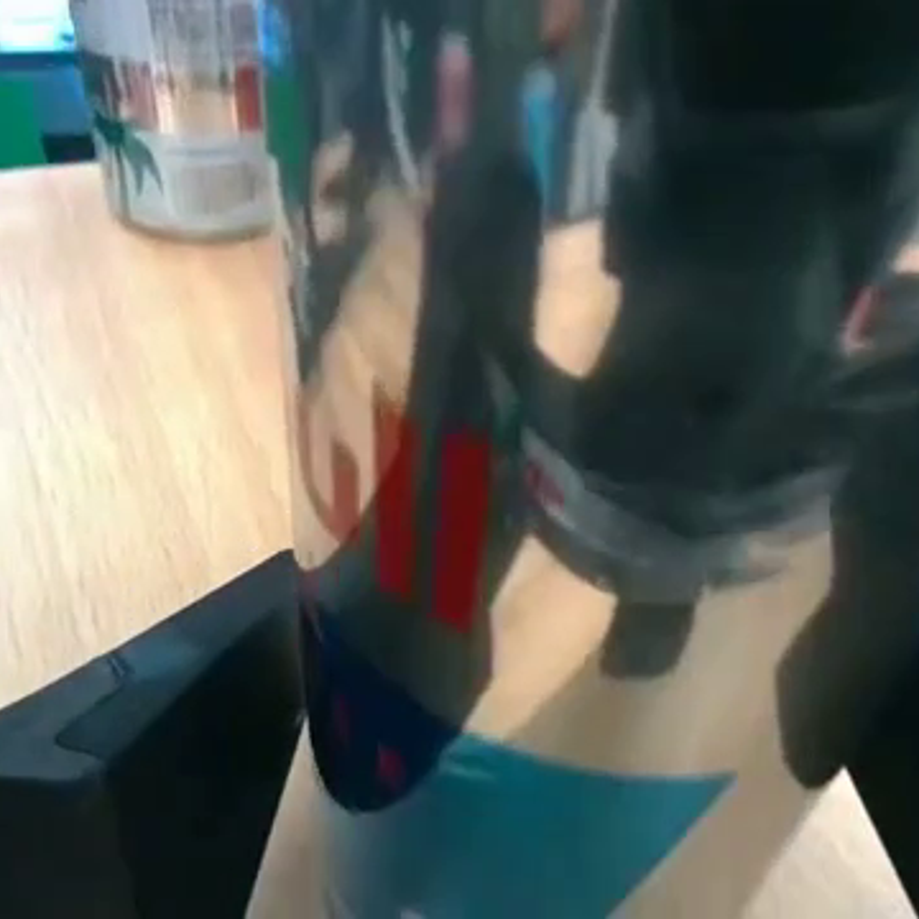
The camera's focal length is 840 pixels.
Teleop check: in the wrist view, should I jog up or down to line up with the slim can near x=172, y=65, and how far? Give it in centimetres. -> 7.4 up
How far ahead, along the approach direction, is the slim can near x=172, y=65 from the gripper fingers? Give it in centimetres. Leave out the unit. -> 13.6
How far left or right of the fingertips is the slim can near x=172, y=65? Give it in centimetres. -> 9.5 left
